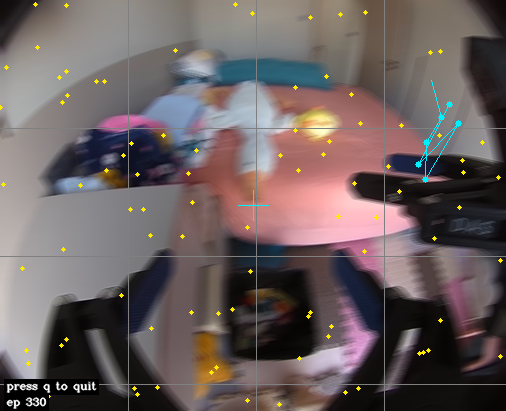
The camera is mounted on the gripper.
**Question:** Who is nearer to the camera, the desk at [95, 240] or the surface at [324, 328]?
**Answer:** The desk at [95, 240].

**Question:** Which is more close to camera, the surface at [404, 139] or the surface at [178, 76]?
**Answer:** The surface at [404, 139].

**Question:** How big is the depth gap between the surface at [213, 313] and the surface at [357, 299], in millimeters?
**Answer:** 385 mm.

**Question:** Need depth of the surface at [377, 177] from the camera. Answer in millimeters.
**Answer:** 107 mm.

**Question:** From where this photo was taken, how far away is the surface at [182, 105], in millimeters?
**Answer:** 852 mm.

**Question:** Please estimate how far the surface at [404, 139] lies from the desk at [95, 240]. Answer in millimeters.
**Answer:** 1572 mm.

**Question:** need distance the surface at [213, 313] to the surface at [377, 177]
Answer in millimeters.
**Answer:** 510 mm.

